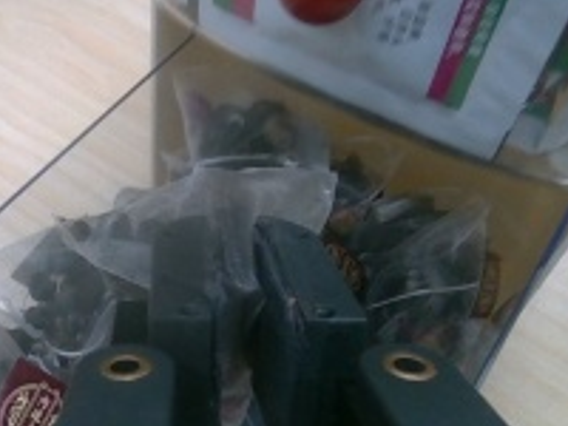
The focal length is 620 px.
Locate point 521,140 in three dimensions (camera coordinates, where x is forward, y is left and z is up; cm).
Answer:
(13.7, -4.7, 1.5)

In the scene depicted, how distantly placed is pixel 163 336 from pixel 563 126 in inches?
3.80

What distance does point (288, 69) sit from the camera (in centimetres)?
15.1

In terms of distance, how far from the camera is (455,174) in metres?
0.183

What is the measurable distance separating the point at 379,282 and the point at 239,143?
0.186 ft

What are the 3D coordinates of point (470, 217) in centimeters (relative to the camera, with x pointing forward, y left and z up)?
(18.5, -5.1, -0.1)

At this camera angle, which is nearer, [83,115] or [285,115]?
[285,115]

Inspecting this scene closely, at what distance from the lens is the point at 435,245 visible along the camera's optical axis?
0.182 m

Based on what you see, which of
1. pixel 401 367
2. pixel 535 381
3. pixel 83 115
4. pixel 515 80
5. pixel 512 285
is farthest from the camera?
pixel 83 115

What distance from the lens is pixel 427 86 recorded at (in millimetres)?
135

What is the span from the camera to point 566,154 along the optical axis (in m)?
0.137

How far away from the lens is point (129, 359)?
2.70 inches

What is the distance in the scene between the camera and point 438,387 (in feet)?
0.228

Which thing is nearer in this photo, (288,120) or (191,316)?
(191,316)

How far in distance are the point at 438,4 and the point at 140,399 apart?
95mm

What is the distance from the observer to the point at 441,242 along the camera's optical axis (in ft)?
0.598

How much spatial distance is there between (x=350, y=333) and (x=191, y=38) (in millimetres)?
125

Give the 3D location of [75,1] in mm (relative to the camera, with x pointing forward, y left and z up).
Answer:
(372, 130, 133)

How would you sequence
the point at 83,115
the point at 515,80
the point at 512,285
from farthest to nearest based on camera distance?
the point at 83,115, the point at 512,285, the point at 515,80

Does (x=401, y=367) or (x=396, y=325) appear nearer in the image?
(x=401, y=367)

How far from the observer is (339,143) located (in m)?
0.197

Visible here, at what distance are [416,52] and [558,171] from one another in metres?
0.039

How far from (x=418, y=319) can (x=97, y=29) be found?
26.5 cm
